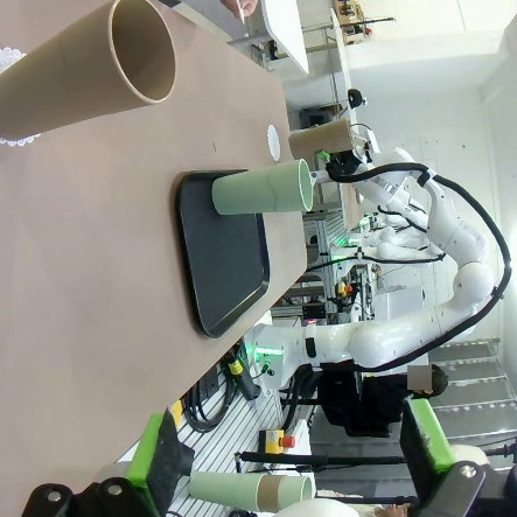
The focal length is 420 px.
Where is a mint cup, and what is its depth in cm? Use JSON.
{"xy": [280, 187], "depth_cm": 65.3}
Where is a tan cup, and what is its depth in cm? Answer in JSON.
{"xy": [109, 64], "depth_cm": 23.6}
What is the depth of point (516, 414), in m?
3.949
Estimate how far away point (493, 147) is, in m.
5.141
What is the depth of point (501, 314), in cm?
557.5
